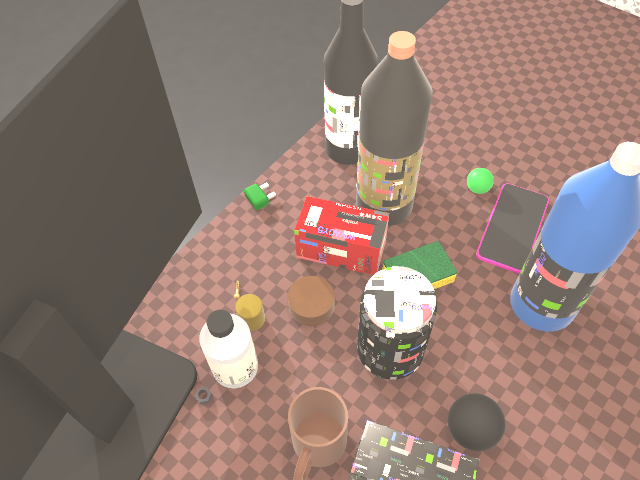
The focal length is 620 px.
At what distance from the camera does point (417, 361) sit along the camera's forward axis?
78.9 centimetres

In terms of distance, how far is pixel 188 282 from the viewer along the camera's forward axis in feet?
2.962

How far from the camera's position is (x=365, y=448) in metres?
0.696

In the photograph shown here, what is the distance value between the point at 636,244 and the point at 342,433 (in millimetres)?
536

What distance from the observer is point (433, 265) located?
878 millimetres

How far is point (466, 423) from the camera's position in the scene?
0.725 meters

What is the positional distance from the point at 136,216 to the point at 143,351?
0.747 feet

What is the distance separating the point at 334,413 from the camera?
76.9cm

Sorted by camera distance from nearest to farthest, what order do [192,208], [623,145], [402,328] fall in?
1. [623,145]
2. [402,328]
3. [192,208]

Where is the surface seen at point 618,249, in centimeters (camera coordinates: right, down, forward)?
(32.2, 1.0, 68.5)

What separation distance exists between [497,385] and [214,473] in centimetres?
37.3

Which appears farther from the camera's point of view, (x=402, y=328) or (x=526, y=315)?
(x=526, y=315)

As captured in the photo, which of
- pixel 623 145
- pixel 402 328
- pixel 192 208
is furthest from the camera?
pixel 192 208

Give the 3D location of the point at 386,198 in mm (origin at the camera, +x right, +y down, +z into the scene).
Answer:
(94, -59, 892)

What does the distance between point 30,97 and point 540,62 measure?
926mm

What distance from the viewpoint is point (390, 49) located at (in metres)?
0.717

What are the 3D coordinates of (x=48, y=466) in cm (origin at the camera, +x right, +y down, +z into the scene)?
(-33.2, 27.7, 75.3)

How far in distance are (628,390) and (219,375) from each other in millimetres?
518

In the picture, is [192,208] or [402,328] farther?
[192,208]

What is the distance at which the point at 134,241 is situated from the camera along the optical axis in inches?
27.90

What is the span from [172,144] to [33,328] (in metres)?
0.262

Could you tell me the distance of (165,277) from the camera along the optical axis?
0.908 m
